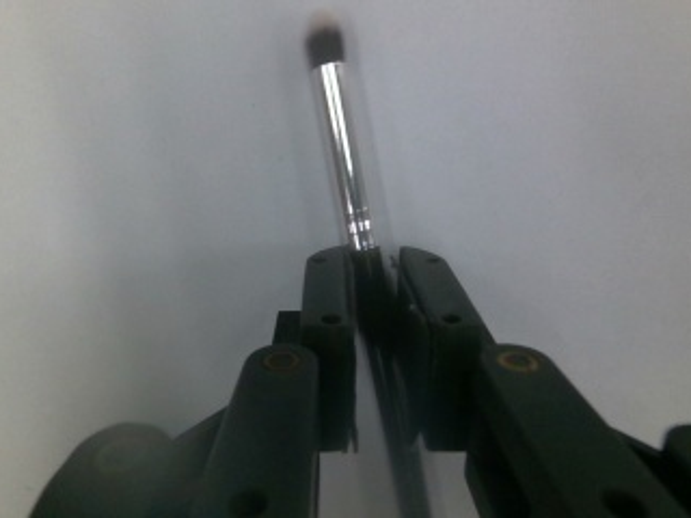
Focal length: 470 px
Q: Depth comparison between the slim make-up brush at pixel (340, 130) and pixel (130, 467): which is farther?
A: The slim make-up brush at pixel (340, 130) is deeper.
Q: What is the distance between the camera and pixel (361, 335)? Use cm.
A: The depth is 9.0 centimetres.
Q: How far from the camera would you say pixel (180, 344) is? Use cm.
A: 11.2 centimetres from the camera.
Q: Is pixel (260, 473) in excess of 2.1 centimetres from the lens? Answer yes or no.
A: Yes
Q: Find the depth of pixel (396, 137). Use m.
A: Pixel (396, 137) sits about 0.107 metres away.
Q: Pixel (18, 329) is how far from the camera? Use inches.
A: I'd say 4.4 inches.
